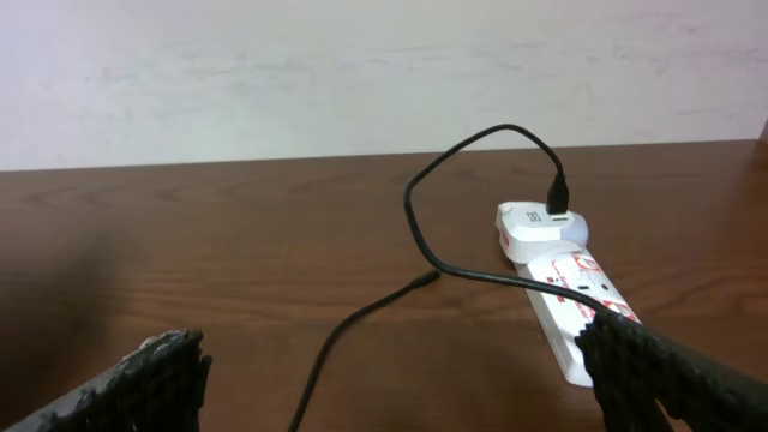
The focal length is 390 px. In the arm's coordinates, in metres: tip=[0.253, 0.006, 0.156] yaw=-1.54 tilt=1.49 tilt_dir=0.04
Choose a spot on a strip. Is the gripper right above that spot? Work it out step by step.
Strip: pixel (564, 300)
Spot straight below the gripper: below the picture
Offset right in the picture ≈ 0.135 m
Offset up in the picture ≈ 0.163 m
Picture right, in the arm's axes = (cos(yaw), sin(yaw)) = (cos(-1.54), sin(-1.54)) = (0.031, -1.000)
Picture up, in the arm's axes = (-sin(yaw), cos(yaw)) = (1.000, 0.031)
Move = offset right × picture right + offset up × picture up = 0.135 × (0.031, -1.000) + 0.163 × (1.000, 0.031) = (0.167, -0.130) m
Target = tip + move = (0.253, 0.006) + (0.167, -0.130) = (0.420, -0.124) m
Distance to move = √(0.167² + (-0.130)²) = 0.212 m
Lined up (within 0.02 m)? 0.212 ≥ 0.02, so no
